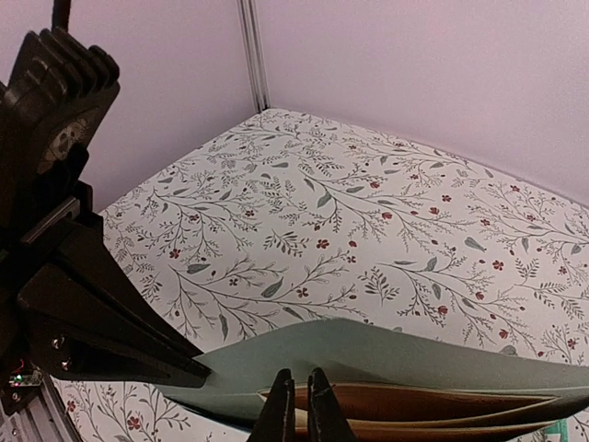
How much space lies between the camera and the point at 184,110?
2.147 feet

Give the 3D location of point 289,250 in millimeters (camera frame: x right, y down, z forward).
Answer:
(-8, 42, 405)

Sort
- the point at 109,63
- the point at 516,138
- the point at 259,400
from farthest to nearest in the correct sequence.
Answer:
the point at 516,138
the point at 259,400
the point at 109,63

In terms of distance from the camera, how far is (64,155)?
0.073 m

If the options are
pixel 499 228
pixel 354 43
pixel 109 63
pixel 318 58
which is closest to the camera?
pixel 109 63

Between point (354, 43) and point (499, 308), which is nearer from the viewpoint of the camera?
point (499, 308)

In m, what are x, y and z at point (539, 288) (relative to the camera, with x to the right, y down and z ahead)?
(0.307, 0.088, 0.305)

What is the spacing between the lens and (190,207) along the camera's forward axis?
49.9 cm

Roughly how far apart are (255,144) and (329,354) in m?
0.590

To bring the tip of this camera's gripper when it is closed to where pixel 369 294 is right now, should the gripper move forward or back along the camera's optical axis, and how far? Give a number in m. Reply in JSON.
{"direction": "forward", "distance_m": 0.249}

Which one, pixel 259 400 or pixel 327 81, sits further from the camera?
pixel 327 81

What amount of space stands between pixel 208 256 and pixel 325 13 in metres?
0.526

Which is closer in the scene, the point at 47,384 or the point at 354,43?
the point at 47,384

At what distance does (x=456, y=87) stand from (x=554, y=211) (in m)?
0.276

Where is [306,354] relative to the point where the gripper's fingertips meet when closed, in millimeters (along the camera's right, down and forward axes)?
(2, -8, 1)

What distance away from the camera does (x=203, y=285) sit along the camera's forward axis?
1.231ft

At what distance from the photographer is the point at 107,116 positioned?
0.515 m

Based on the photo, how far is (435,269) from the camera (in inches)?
13.95

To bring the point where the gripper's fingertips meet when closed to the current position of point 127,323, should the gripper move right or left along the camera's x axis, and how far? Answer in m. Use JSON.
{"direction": "left", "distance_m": 0.064}

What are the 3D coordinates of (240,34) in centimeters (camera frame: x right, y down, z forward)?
(-13.7, -46.1, 68.7)

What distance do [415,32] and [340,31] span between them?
0.162 metres

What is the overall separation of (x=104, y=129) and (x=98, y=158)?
0.059m

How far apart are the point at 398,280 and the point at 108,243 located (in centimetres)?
44.3

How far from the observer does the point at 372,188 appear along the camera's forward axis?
48.7 centimetres

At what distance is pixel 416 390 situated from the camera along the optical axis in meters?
0.086

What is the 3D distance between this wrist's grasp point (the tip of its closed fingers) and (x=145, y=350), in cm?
5.8

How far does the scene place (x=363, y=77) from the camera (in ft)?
1.954
